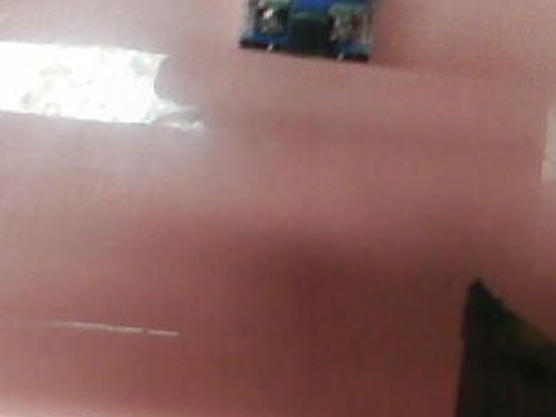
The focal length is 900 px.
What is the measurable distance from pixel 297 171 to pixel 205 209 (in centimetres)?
2.6

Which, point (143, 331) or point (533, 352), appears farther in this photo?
point (143, 331)

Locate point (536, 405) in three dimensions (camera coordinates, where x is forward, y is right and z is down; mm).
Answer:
(95, 26, 19)

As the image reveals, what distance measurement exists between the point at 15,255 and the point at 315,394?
0.288 ft

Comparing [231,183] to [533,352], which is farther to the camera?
[231,183]

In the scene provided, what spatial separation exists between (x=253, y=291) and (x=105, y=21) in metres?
0.082

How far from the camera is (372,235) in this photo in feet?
0.799

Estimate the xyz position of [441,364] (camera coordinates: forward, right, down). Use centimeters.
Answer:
(24.9, 4.3, 4.1)

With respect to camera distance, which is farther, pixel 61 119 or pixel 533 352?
pixel 61 119

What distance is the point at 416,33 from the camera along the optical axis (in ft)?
0.780

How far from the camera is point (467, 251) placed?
24.7cm

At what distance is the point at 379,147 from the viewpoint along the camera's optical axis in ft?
0.790

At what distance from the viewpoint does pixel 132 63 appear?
0.232m

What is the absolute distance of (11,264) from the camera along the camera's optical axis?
0.235 metres

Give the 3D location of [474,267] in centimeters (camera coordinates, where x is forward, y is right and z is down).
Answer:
(24.7, 5.2, 1.5)

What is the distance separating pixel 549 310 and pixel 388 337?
4.3 cm

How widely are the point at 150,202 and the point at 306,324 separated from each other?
0.172 feet

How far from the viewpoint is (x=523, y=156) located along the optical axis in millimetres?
244

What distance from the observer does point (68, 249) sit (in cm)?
23.6

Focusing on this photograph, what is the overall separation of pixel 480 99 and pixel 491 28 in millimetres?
19

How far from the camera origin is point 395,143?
0.791ft
